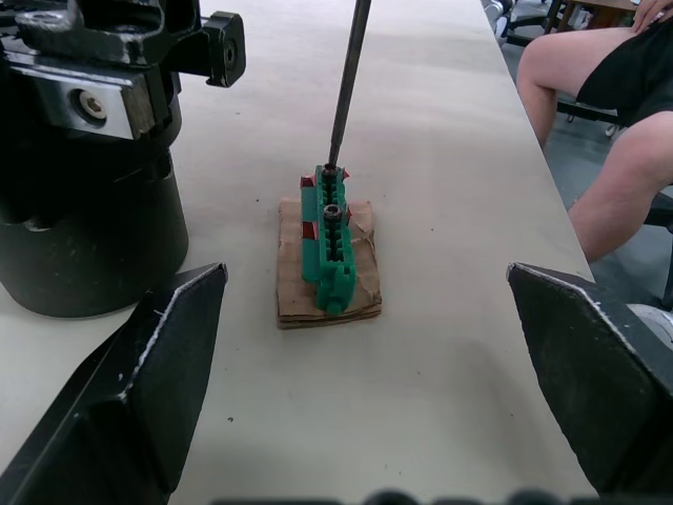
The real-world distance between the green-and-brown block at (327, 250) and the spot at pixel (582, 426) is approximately 0.062 metres.
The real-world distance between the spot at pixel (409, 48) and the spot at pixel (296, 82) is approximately 0.098 metres.
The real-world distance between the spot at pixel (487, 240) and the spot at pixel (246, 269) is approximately 0.078 metres.
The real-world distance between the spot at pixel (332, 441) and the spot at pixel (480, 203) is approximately 0.101 metres.
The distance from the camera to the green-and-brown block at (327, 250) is 0.102 metres.
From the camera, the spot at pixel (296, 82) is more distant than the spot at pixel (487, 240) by 0.077 metres.
